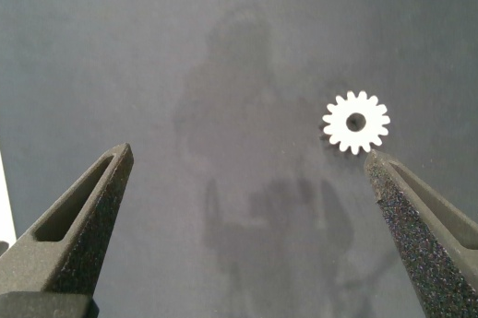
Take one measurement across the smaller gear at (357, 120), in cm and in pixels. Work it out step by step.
Actual span ≈ 4.8 cm
Endpoints: (334, 144), (377, 101)
Span in the image = √((377 − 334)² + (144 − 101)²) = 61 px
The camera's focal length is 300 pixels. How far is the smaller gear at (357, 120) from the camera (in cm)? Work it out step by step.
Distance from the camera = focal length × actual span ÷ span in the image = 300 × 4.8 ÷ 61 = 23.6 cm
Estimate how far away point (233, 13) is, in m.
0.291
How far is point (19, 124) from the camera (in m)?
0.328
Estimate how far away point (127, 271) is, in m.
0.303
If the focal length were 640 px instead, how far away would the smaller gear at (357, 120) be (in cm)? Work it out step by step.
Distance from the camera = focal length × actual span ÷ span in the image = 640 × 4.8 ÷ 61 = 50.4 cm
